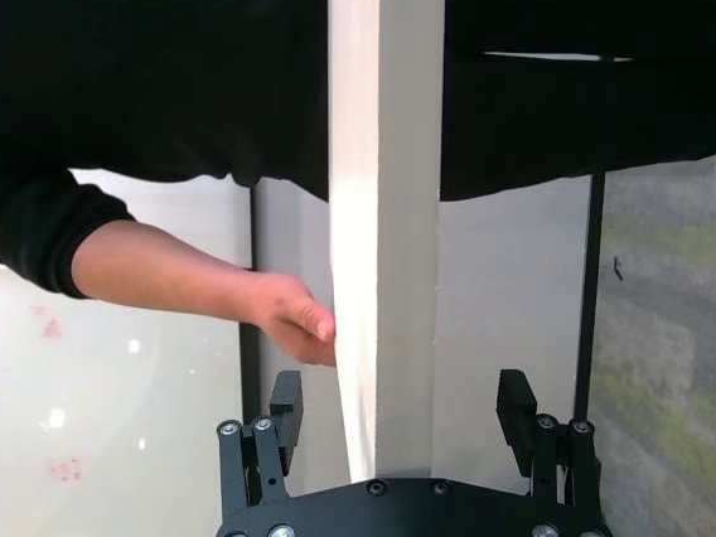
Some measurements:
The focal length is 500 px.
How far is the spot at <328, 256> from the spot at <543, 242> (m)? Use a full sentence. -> As the crow flies, the spot at <328, 256> to the spot at <543, 242> is 0.63 m.
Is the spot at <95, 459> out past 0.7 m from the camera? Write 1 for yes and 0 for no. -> 1
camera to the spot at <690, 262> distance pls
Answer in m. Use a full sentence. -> From the lens, the spot at <690, 262> is about 1.07 m away.
